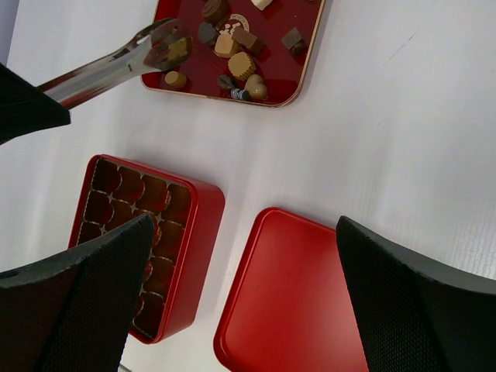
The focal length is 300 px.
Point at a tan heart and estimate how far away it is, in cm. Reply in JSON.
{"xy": [256, 87], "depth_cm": 33.9}
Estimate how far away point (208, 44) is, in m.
0.378
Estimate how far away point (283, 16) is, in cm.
34.3
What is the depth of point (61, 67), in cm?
54.1
